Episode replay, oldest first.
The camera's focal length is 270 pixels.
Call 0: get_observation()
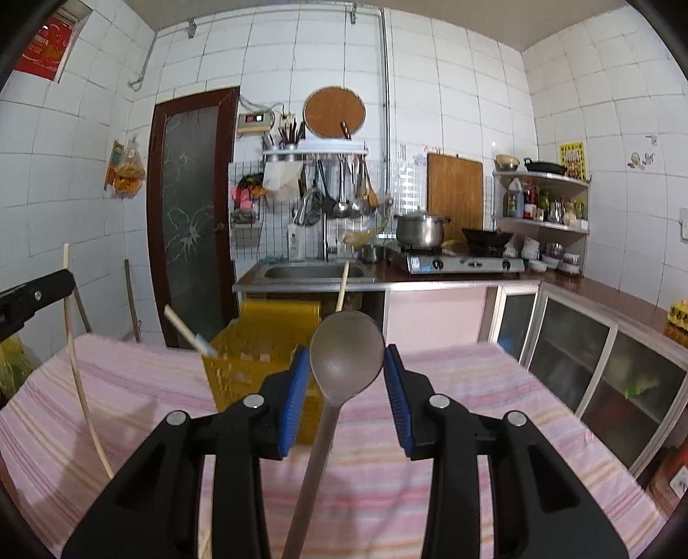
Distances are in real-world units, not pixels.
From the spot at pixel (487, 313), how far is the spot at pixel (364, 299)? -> ~64.6 centimetres
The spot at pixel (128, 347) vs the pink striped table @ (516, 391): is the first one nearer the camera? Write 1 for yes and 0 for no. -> 0
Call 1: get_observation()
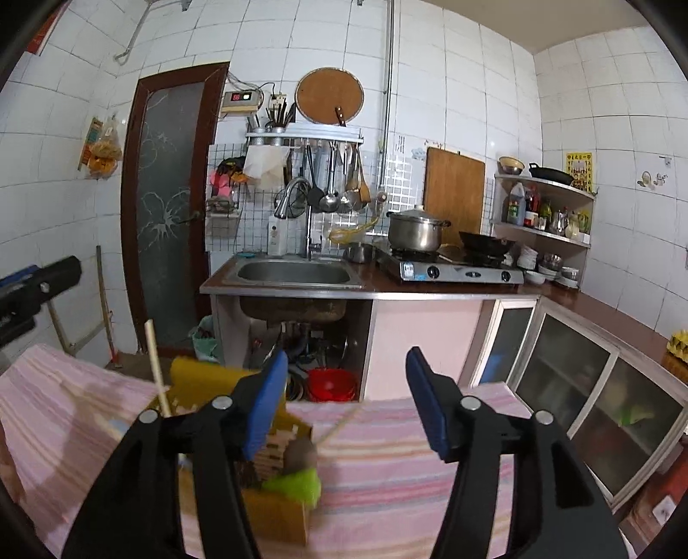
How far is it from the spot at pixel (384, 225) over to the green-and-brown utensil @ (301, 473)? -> ~138.1 centimetres
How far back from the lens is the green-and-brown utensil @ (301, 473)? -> ~12.8 centimetres
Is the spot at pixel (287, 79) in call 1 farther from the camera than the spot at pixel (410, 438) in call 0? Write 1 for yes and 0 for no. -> 1
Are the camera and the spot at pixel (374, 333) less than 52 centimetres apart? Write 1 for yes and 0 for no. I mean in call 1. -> 0
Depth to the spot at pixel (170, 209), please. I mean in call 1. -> ~124.0 centimetres
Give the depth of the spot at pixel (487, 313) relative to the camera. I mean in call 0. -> ~121.2 centimetres
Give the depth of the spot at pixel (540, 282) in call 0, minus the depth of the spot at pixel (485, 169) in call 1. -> -27.7 centimetres
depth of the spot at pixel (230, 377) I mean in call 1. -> ~19.1 centimetres
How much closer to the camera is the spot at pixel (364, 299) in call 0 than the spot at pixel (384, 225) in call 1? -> 23.2 centimetres
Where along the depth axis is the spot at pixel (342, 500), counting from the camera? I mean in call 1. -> ~21.9 centimetres
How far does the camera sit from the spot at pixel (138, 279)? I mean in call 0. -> ~146.9 centimetres
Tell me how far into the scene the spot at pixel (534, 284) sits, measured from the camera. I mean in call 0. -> ~116.0 centimetres
